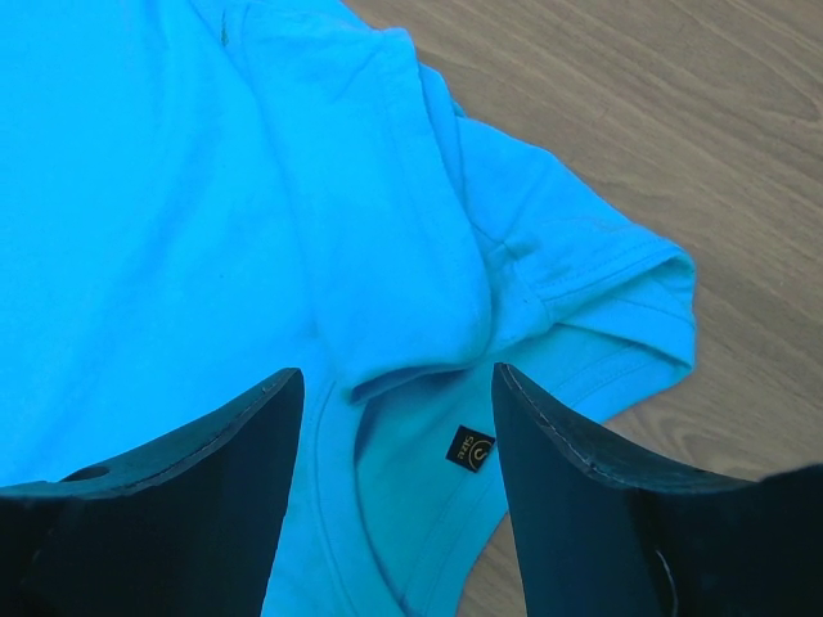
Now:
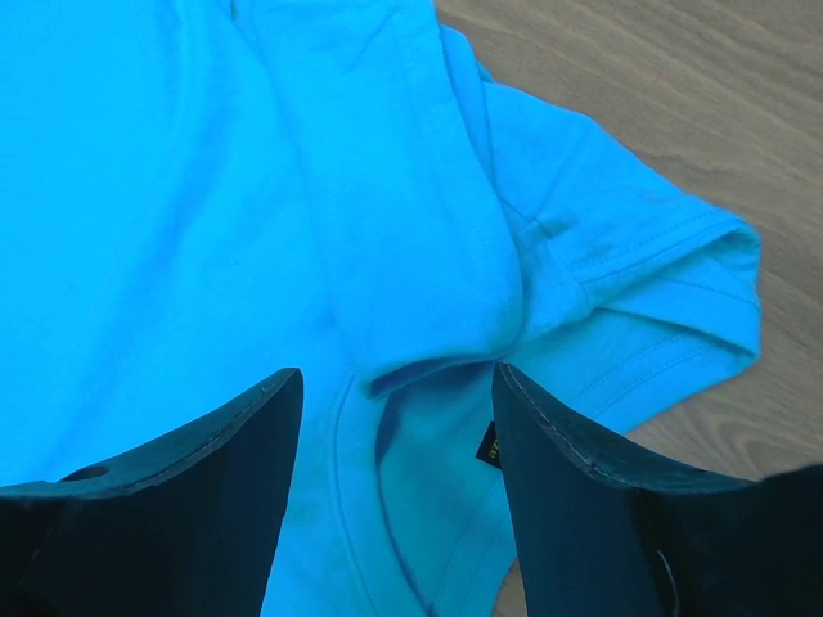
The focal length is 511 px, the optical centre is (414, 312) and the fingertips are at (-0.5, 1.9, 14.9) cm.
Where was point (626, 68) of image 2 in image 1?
[578, 104]
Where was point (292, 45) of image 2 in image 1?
[281, 75]
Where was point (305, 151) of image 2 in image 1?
[291, 172]
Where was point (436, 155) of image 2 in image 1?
[415, 182]
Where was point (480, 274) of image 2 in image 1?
[453, 291]
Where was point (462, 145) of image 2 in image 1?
[439, 175]
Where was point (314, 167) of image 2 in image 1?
[300, 188]
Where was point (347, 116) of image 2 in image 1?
[332, 143]
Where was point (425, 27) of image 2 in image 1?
[406, 66]
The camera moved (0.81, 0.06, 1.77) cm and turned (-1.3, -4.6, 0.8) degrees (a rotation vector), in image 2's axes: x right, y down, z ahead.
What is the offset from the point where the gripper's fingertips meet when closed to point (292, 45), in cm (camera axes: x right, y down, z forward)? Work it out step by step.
In image 1: (281, 75)
Lens distortion: small
Corrected for the turn = (281, 75) rotated by (1.3, 4.6, -0.8) degrees = (319, 67)
Disparity in x = 319 - 292 = 27 px
Pixels from centre = 319 - 414 = -95 px
Depth = (focal length × move right - pixels from centre × move ahead) / disparity = (511 × 0.81 - (-95) × 1.77) / 27 = (413.91 - (-168.15)) / 27 = 582.06 / 27 = 21.6 cm
Right of the camera = (x - centre x) × depth / focal length = (292 - 414) × 21.6 / 511 = -5.2 cm
Down from the camera = (y - centre y) × depth / focal length = (45 - 312) × 21.6 / 511 = -11.3 cm
Offset = (right, down, depth) - fingertips = (-5.2, -11.3, 21.6) - (-0.5, 1.9, 14.9) = (-4.7, -13.2, 6.7) cm
Is that point where the fingertips would close? no
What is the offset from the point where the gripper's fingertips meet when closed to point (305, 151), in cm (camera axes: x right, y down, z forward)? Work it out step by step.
In image 1: (291, 172)
Lens distortion: small
Corrected for the turn = (291, 172) rotated by (1.3, 4.6, -0.8) degrees = (331, 163)
Disparity in x = 331 - 305 = 26 px
Pixels from centre = 331 - 414 = -83 px
Depth = (focal length × move right - pixels from centre × move ahead) / disparity = (511 × 0.81 - (-83) × 1.77) / 26 = (413.91 - (-146.91)) / 26 = 560.82 / 26 = 21.6 cm
Right of the camera = (x - centre x) × depth / focal length = (305 - 414) × 21.6 / 511 = -4.6 cm
Down from the camera = (y - centre y) × depth / focal length = (151 - 312) × 21.6 / 511 = -6.8 cm
Offset = (right, down, depth) - fingertips = (-4.6, -6.8, 21.6) - (-0.5, 1.9, 14.9) = (-4.1, -8.7, 6.7) cm
Is that point where the fingertips would close? no
